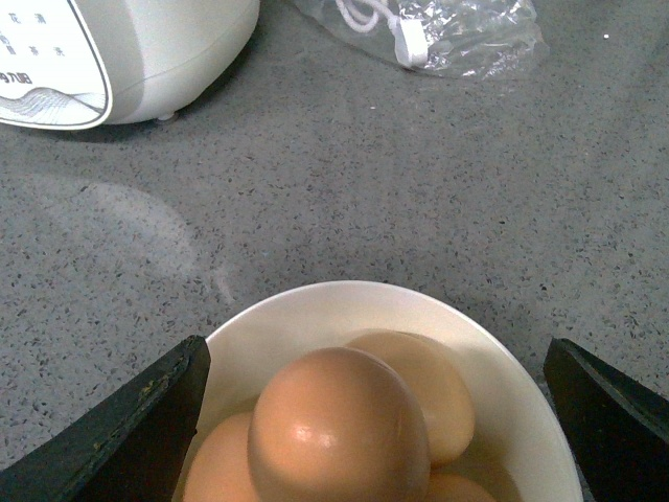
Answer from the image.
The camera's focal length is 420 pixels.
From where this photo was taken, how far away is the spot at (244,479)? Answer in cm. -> About 11 centimetres.
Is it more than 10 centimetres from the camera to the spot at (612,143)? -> Yes.
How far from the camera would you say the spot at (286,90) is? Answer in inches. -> About 12 inches.
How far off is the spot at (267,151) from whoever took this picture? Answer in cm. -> About 27 centimetres.
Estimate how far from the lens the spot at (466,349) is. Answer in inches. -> About 5 inches.
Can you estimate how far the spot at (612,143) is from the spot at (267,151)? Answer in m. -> About 0.21 metres.
